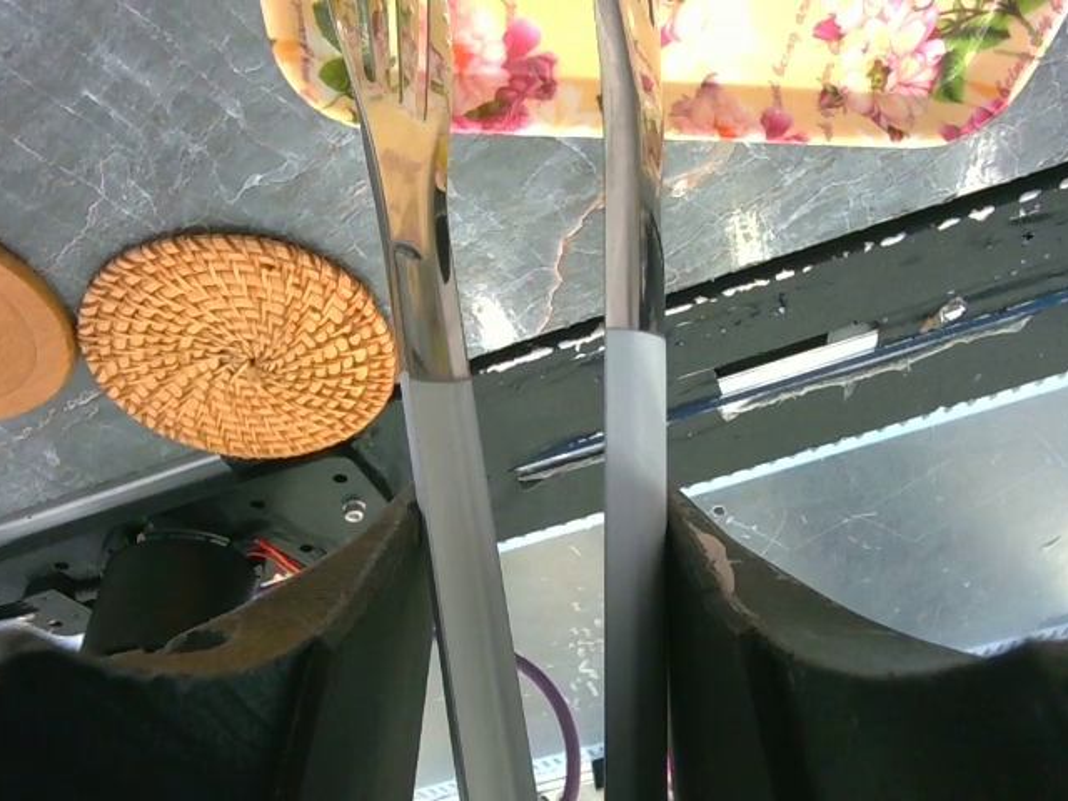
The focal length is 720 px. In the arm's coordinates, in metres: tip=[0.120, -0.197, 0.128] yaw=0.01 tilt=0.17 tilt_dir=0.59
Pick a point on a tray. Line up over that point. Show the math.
Tray: at (881, 74)
Where the gripper would land: (489, 198)
Error right in the image ≈ 0.121 m
Error up in the image ≈ 0.035 m
Image right, in the arm's axes = (cos(yaw), sin(yaw)) = (cos(0.01), sin(0.01)) = (1.000, 0.010)
Image up, in the arm's axes = (-sin(yaw), cos(yaw)) = (-0.010, 1.000)
Move = error right · image right + error up · image up = 0.121 · (1.000, 0.010) + 0.035 · (-0.010, 1.000) = (0.121, 0.036) m
Target = tip + move = (0.120, -0.197) + (0.121, 0.036) = (0.241, -0.161) m
Length of the move = √(0.121² + 0.036²) = 0.126 m
Lined up to begin with (within 0.02 m)? 0.126 ≥ 0.02, so no
